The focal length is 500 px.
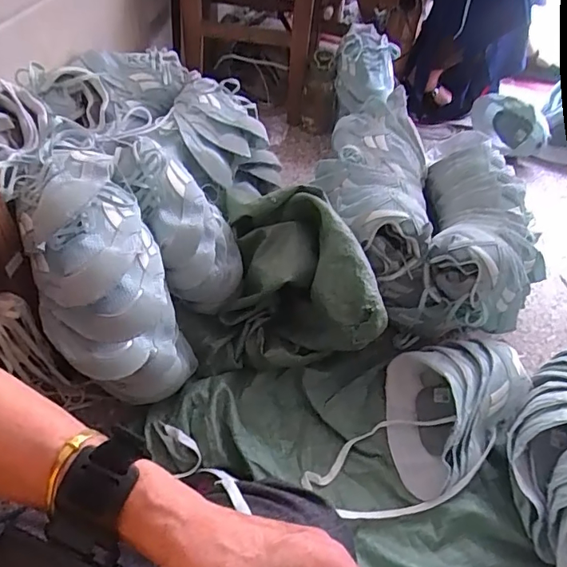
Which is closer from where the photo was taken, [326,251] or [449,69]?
[326,251]

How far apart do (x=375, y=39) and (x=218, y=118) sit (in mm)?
605

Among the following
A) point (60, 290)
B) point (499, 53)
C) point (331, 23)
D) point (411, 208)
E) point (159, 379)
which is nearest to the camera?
point (60, 290)

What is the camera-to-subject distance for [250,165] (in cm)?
116.9

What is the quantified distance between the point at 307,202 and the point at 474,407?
433 millimetres

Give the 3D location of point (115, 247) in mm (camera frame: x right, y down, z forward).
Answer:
(-209, -45, 619)

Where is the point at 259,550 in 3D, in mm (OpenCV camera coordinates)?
(-12, 138, 256)

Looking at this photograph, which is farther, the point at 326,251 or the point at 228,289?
the point at 228,289

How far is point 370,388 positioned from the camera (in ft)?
2.953

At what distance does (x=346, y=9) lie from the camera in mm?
1869

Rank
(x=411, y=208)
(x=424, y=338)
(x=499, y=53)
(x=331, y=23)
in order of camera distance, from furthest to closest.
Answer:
(x=331, y=23) → (x=499, y=53) → (x=424, y=338) → (x=411, y=208)

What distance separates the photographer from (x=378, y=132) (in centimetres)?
99.9

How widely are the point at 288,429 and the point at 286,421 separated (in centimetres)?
1.5

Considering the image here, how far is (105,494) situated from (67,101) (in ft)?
2.784

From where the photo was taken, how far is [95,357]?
2.124 ft

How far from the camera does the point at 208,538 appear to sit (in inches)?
9.87

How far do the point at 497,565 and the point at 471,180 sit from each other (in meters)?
0.628

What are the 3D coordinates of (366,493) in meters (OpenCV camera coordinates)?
(0.132, 0.333, 0.790)

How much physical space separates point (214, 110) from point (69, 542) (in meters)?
0.898

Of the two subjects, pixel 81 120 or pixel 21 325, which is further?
pixel 81 120

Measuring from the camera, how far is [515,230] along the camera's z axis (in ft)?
2.796

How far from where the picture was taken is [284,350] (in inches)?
34.26

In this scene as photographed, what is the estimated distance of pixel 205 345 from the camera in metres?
0.896
